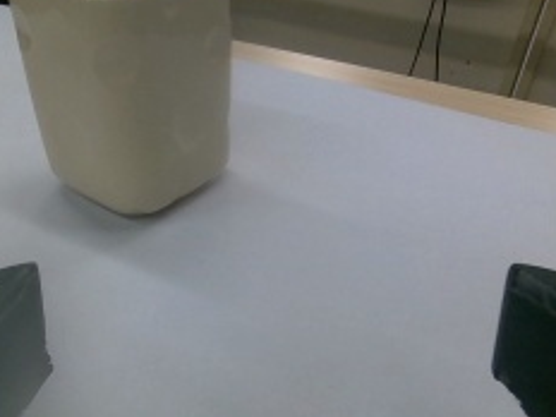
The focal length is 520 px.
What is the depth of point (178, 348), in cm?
19.9
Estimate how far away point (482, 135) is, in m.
0.331
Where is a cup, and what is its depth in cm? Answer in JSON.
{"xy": [125, 49], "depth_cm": 20.5}
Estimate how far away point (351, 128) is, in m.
0.341
